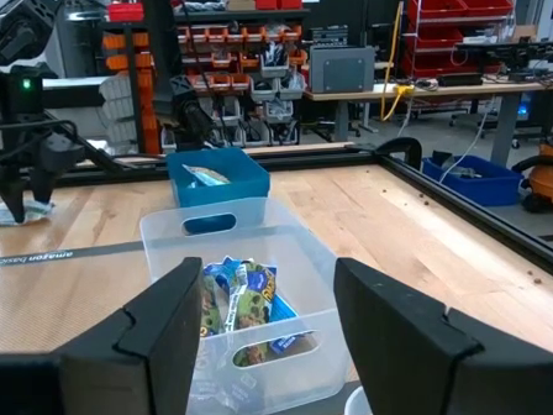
Relative to pixel (x=19, y=155), how far back does pixel (x=364, y=136) sit, in feet? Return JSON.
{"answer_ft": 10.0}
I need to know: is pixel (x=256, y=92) nearer the camera than pixel (x=42, y=342) is? Return JSON.
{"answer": false}
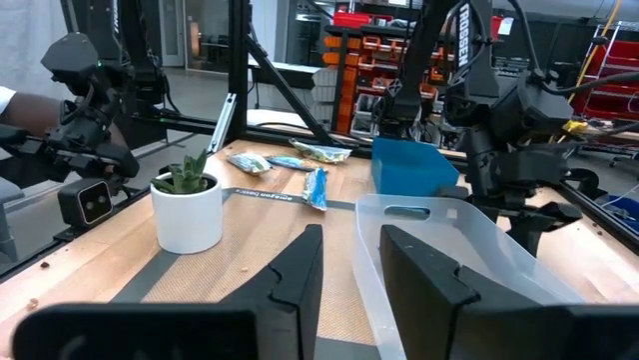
I need to know: is pixel (x=402, y=240) nearer the camera than pixel (x=34, y=213) is? Return JSON.
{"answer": true}
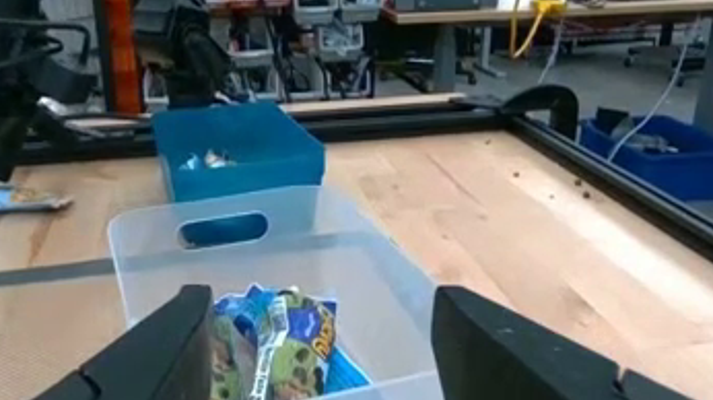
I need to know: is pixel (x=390, y=155) nearer the camera than pixel (x=421, y=353) is? Return JSON.
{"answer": false}
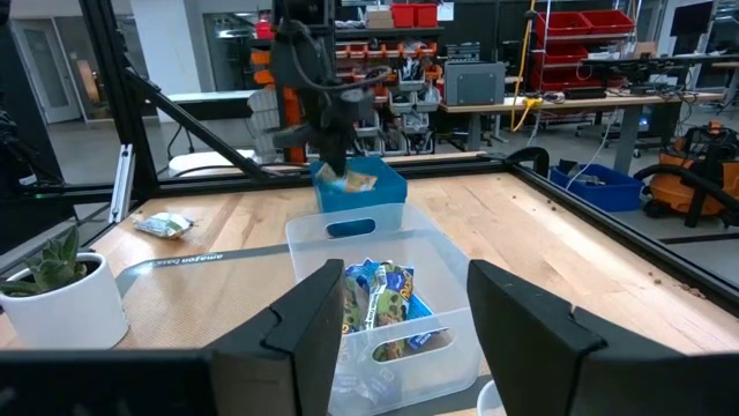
I need to know: is pixel (x=96, y=347) nearer the camera than pixel (x=305, y=364) is? Return JSON.
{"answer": false}
